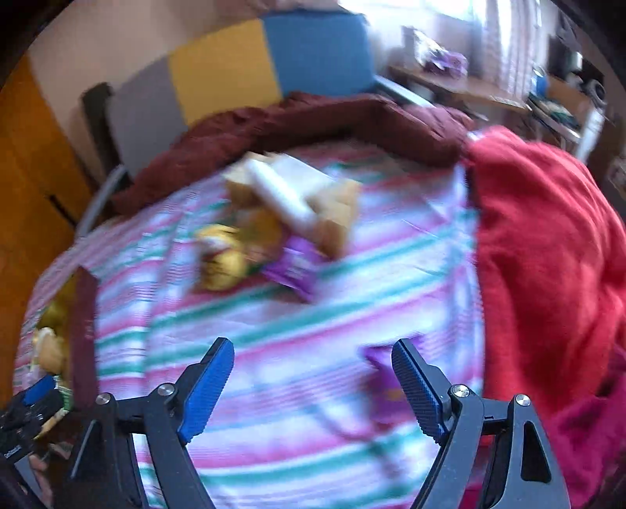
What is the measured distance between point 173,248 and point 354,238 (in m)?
0.254

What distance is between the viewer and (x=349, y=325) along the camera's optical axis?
0.219 m

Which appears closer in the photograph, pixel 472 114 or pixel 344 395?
pixel 344 395

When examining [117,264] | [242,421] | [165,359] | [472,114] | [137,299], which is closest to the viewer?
[242,421]

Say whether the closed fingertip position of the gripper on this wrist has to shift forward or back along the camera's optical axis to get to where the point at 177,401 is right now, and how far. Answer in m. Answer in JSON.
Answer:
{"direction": "back", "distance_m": 0.068}

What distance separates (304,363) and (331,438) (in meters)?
0.072

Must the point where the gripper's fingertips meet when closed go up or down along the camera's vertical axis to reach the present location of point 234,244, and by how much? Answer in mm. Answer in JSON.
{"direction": "up", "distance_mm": 70}

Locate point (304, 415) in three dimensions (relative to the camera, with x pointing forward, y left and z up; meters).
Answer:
(0.177, 0.006, -0.118)

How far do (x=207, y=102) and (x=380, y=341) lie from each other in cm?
96.2

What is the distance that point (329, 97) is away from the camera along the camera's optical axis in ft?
2.358

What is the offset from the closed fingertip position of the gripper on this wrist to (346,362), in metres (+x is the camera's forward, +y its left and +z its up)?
(0.070, -0.029, -0.041)

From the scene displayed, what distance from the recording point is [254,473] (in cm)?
15.0

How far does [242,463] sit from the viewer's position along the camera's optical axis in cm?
15.6

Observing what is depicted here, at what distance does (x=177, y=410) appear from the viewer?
58 millimetres

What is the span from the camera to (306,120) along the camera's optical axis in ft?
1.153

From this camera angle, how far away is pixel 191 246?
0.309 metres

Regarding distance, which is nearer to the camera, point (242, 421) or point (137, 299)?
point (242, 421)

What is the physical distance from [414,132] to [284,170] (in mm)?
196

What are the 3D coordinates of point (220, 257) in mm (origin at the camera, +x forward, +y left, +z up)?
(239, 96, 17)

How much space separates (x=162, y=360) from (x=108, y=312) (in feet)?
0.550

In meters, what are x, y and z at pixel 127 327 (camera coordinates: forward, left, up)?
(0.254, 0.255, -0.074)

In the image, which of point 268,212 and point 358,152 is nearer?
point 268,212

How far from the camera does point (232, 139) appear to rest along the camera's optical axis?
0.380 m

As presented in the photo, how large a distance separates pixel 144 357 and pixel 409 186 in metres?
0.420

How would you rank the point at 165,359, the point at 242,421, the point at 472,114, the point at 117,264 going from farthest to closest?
the point at 472,114, the point at 117,264, the point at 165,359, the point at 242,421

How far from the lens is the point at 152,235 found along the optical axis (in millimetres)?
348

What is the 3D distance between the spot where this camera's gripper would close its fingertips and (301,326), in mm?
98
